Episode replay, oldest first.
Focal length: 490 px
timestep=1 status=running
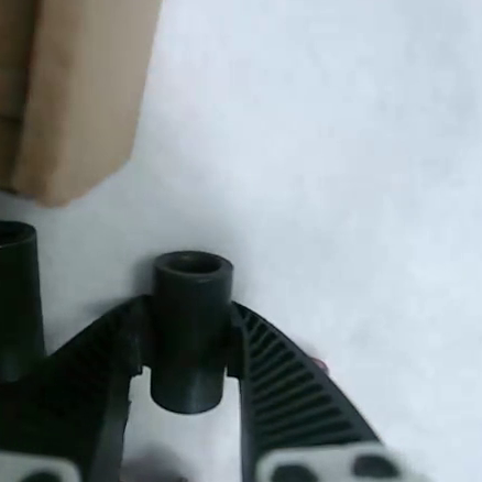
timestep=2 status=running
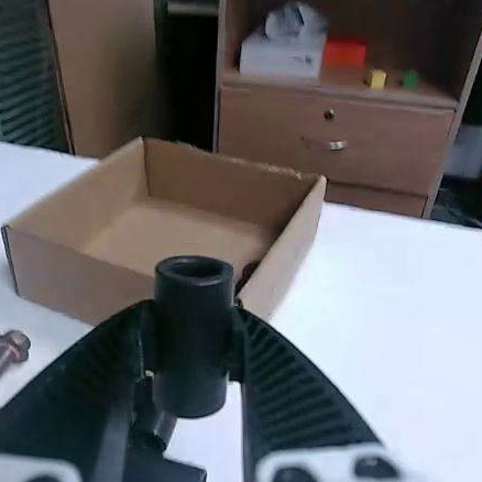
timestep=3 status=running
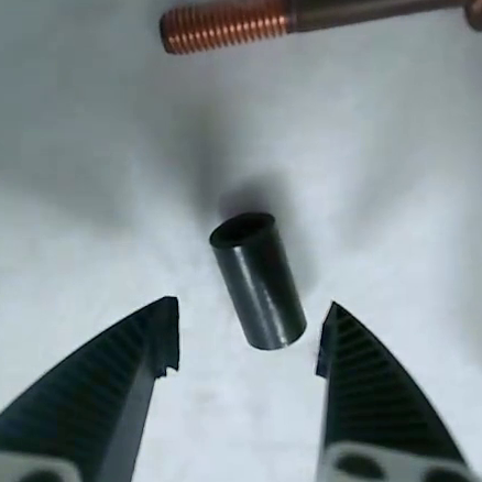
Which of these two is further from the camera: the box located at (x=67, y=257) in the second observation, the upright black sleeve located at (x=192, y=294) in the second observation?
box
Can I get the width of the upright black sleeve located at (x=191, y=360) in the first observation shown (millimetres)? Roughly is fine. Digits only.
20
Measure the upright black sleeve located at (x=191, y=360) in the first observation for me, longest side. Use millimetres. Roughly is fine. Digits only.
43
